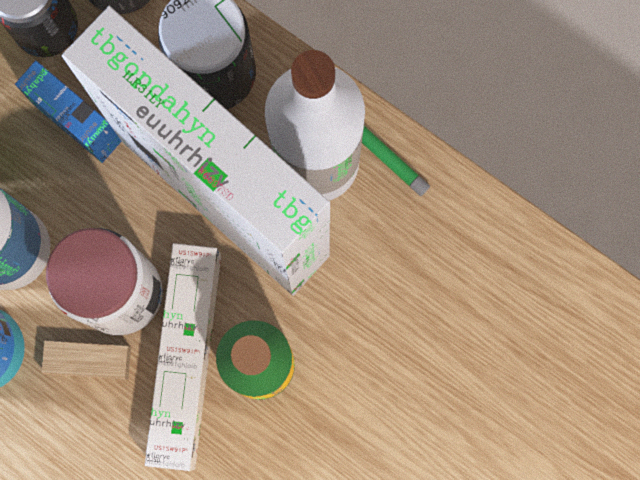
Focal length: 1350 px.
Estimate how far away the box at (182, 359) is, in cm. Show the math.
Physical size: about 18.8 cm
Edge pixels: (169, 468), (197, 246)
Size in the image = sqrt((197 - 169)^2 + (468 - 246)^2) = 224 px
Distance from the camera = focal length * physical size / size in the image = 1350 * 18.8 / 224 = 113.3 cm
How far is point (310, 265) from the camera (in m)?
1.121
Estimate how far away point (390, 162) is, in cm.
119.7
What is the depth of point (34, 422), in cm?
117.9
